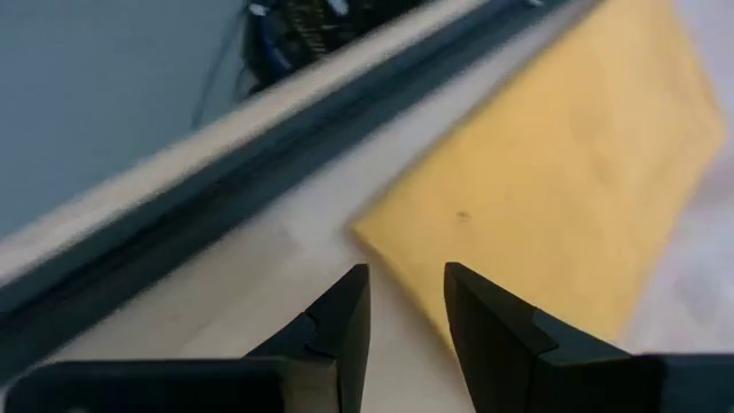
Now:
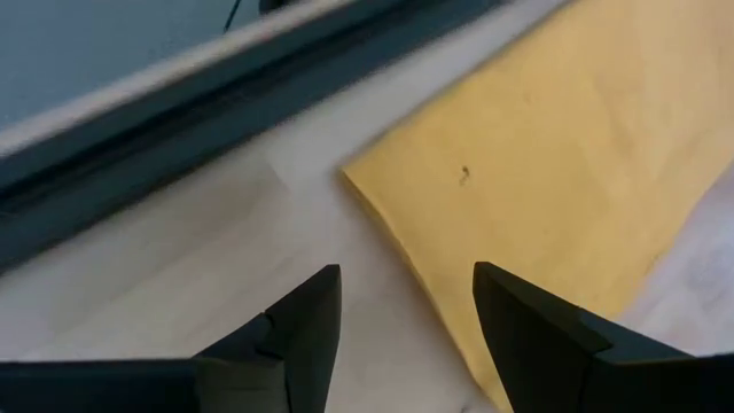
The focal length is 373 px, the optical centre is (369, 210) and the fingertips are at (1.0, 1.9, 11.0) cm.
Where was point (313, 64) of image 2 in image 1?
[317, 135]
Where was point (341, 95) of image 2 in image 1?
[345, 158]
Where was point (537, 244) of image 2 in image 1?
[534, 275]
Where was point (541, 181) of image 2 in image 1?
[532, 216]
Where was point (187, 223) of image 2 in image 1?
[216, 289]
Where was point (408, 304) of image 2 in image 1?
[425, 344]
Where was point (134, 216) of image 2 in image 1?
[170, 287]
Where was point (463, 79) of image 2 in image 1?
[454, 132]
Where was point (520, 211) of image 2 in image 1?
[515, 246]
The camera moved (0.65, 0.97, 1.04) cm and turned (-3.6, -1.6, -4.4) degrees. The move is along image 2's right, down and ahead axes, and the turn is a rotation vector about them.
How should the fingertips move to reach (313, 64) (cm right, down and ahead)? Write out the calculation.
In image 1: (317, 135)
Lens distortion: small
Without the rotation = (317, 135) rotated by (3.6, 1.6, 4.4) degrees = (334, 107)
Disparity in y = 107 - 64 = 43 px
Pixels from centre = 107 - 210 = -103 px
Depth = (focal length * move down - pixels from centre * move ahead) / disparity = (373 * 0.97 - (-103) * 1.04) / 43 = (361.81 - (-107.12)) / 43 = 468.93 / 43 = 10.9 cm
Right of the camera = (x - centre x) * depth / focal length = (313 - 369) * 10.9 / 373 = -1.6 cm
Down from the camera = (y - centre y) * depth / focal length = (64 - 210) * 10.9 / 373 = -4.3 cm
From the fingertips = (right, down, depth) - fingertips = (-1.6, -4.3, 10.9) - (1.0, 1.9, 11.0) = (-2.6, -6.2, -0.1) cm
If I closed now, would that point be between the fingertips? no
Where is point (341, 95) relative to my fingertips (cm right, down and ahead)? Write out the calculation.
In image 1: (345, 158)
Lens distortion: small
Without the rotation = (345, 158) rotated by (3.6, 1.6, 4.4) degrees = (360, 133)
Disparity in y = 133 - 95 = 38 px
Pixels from centre = 133 - 210 = -77 px
Depth = (focal length * move down - pixels from centre * move ahead) / disparity = (373 * 0.97 - (-77) * 1.04) / 38 = (361.81 - (-80.08)) / 38 = 441.89 / 38 = 11.6 cm
Right of the camera = (x - centre x) * depth / focal length = (341 - 369) * 11.6 / 373 = -0.9 cm
Down from the camera = (y - centre y) * depth / focal length = (95 - 210) * 11.6 / 373 = -3.6 cm
From the fingertips = (right, down, depth) - fingertips = (-0.9, -3.6, 11.6) - (1.0, 1.9, 11.0) = (-1.9, -5.5, 0.6) cm
If I closed now, would that point be between the fingertips? no
